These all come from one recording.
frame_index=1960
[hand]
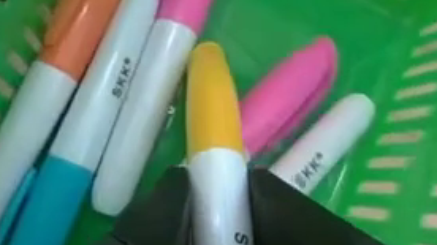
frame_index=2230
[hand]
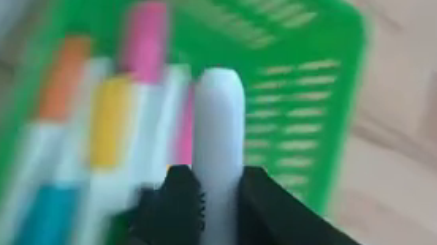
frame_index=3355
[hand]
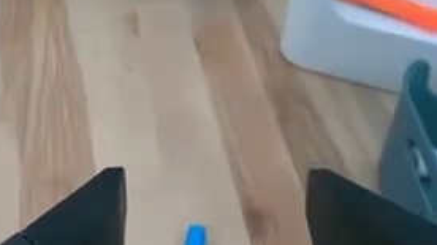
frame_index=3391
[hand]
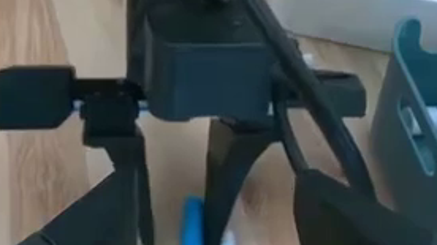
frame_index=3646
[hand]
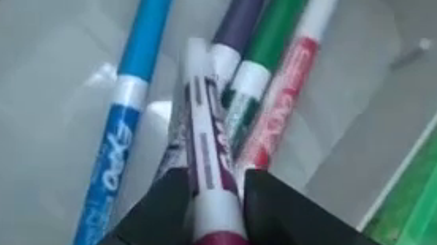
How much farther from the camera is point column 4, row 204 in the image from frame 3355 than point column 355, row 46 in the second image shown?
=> 10.0 centimetres
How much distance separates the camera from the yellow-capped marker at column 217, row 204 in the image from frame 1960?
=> 9.5 centimetres
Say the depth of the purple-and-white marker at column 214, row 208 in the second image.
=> 9.8 centimetres
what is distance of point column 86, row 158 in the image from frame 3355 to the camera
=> 32.5 centimetres
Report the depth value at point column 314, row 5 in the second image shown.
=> 19.5 centimetres
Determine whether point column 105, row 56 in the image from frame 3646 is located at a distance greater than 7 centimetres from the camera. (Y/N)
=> Y
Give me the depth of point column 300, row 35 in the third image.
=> 38.9 centimetres
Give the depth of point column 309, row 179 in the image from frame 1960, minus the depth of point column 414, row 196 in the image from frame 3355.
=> -16.2 centimetres
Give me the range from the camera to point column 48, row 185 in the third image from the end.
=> 30.8 centimetres
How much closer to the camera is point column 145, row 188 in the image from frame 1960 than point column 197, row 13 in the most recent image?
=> 4.9 centimetres
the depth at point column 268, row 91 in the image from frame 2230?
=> 22.3 centimetres
